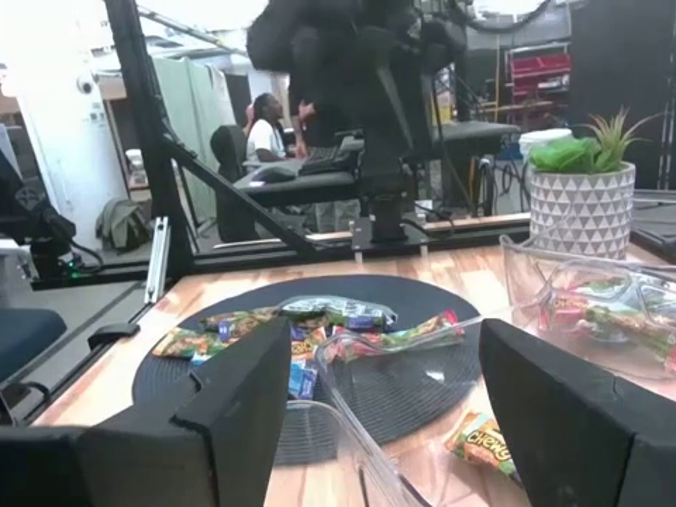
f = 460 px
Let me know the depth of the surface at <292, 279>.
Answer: 0.707 m
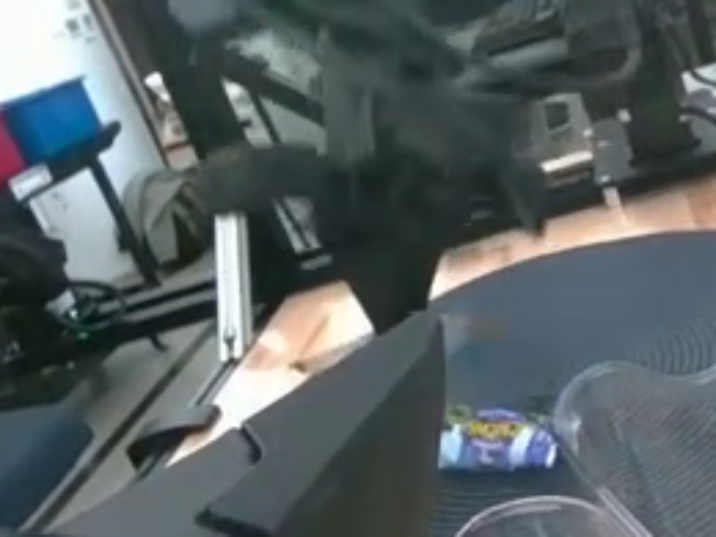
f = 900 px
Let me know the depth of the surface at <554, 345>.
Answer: 0.536 m
